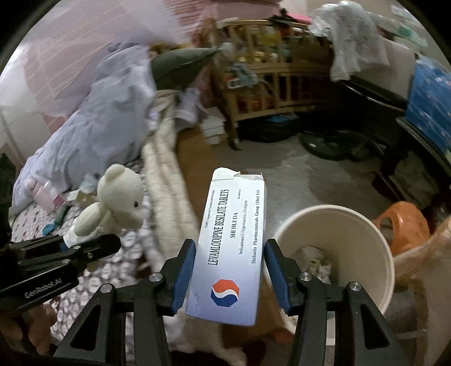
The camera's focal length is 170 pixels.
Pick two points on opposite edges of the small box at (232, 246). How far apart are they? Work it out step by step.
True span ≈ 4.5 cm
Opposite edges: (198, 241), (262, 251)
Span in pixels = √((262 − 198)² + (251 − 241)²) = 65 px
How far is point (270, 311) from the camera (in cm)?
14.9
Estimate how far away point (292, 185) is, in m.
0.839
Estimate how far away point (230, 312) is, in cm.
9.0
